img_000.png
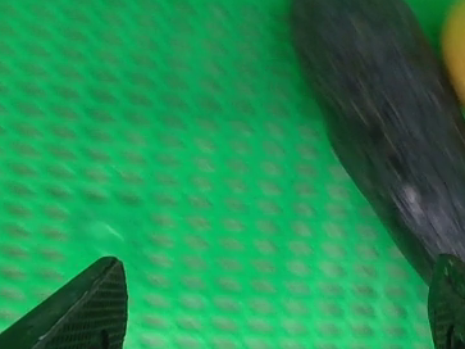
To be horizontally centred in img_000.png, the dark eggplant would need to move left.
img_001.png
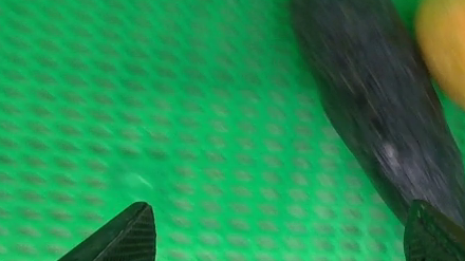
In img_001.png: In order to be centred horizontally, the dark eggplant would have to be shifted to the left.
